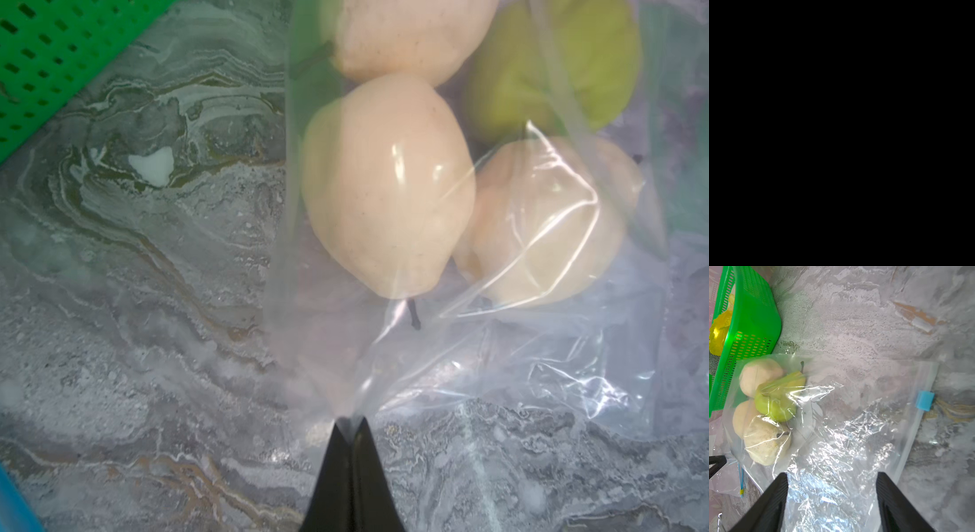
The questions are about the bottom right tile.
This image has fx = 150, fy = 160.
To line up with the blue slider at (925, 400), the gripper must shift right.
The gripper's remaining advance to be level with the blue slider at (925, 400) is 1.9 in.
